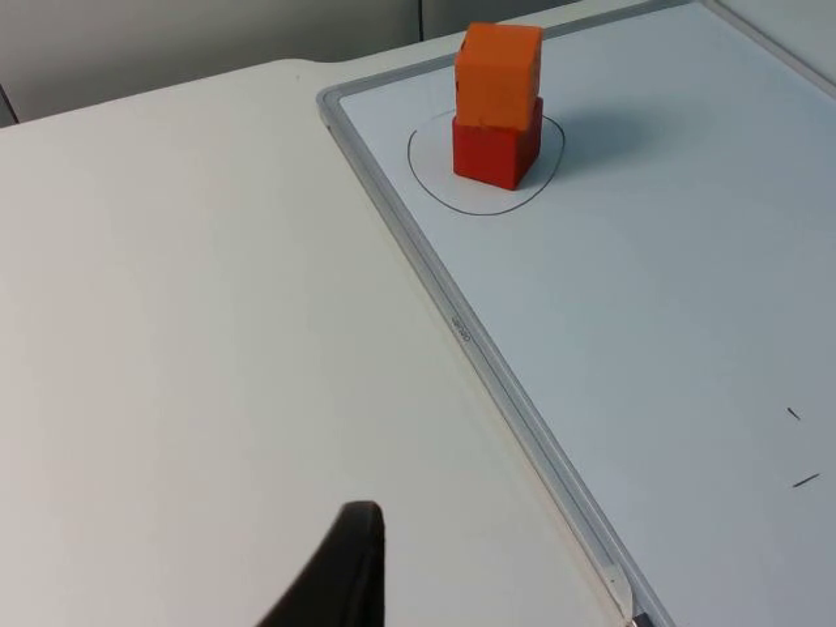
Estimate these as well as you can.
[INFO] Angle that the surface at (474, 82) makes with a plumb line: 0°
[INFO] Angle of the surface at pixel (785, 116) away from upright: 90°
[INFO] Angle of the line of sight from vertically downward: 42°
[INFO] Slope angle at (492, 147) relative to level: 88°
